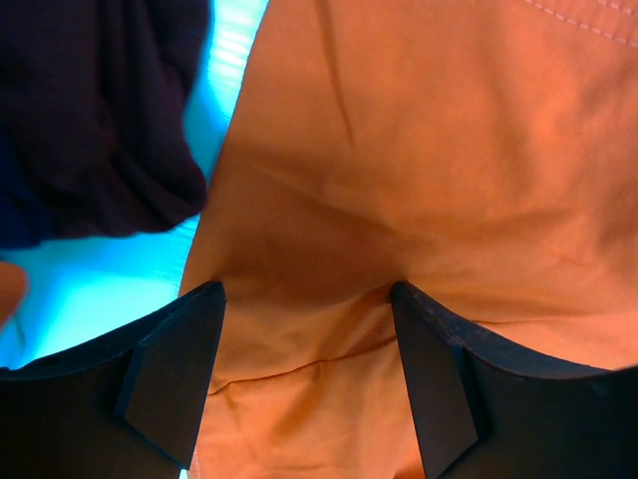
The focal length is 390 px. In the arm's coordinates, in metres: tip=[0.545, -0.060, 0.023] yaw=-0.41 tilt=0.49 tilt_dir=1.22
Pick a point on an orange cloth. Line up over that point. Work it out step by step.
Orange cloth: pixel (440, 145)
Where the gripper would land: (306, 287)
Error right in the picture ~ 0.045 m
Error up in the picture ~ 0.054 m
Picture right, in the arm's axes = (cos(yaw), sin(yaw)) = (cos(-0.41), sin(-0.41)) = (0.917, -0.399)
Picture up, in the arm's axes = (-sin(yaw), cos(yaw)) = (0.399, 0.917)
Move = error right * picture right + error up * picture up = 0.045 * (0.917, -0.399) + 0.054 * (0.399, 0.917) = (0.063, 0.032) m
New position = tip + move = (0.545, -0.060) + (0.063, 0.032) = (0.608, -0.028) m
Length of the move = sqrt(0.063**2 + 0.032**2) = 0.071 m
Lined up already (within 0.02 m)? 0.071 >= 0.02, so no
